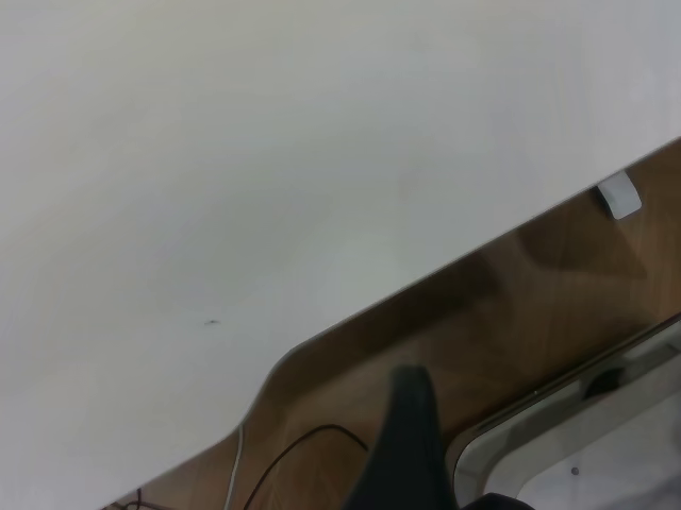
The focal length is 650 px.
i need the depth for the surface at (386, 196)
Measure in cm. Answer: approximately 36.0 centimeters
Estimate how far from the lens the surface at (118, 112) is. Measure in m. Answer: approximately 0.366 meters
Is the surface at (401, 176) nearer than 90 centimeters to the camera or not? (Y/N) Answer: Y
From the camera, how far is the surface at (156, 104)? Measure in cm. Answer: approximately 36.8 centimeters
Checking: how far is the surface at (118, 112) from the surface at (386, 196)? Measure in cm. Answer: approximately 15.6 centimeters
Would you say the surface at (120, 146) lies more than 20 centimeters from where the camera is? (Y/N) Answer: Y
